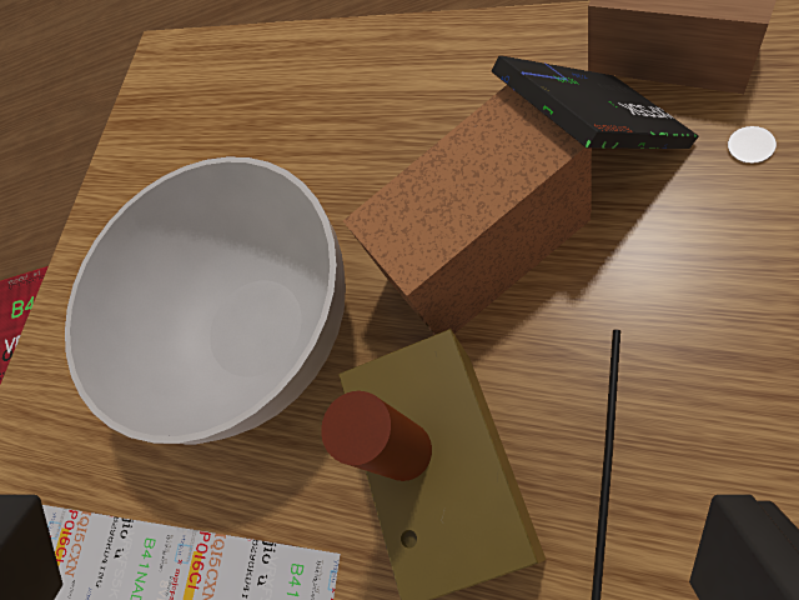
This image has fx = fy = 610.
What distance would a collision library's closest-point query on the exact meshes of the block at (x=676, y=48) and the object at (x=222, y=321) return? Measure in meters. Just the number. 0.16
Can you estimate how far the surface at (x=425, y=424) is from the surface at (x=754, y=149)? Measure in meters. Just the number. 0.21
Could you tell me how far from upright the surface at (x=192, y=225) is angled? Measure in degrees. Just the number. 27
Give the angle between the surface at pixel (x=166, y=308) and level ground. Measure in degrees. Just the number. 50
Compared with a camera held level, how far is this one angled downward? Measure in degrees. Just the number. 63
